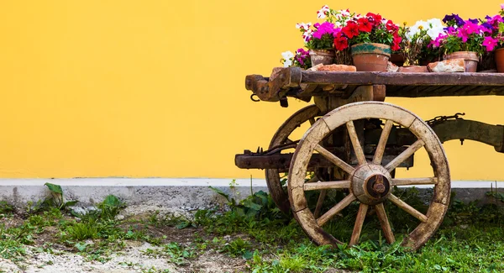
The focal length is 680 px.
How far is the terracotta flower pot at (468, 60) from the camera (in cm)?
446.1
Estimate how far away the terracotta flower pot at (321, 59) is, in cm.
452.7
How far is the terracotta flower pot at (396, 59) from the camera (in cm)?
473.0
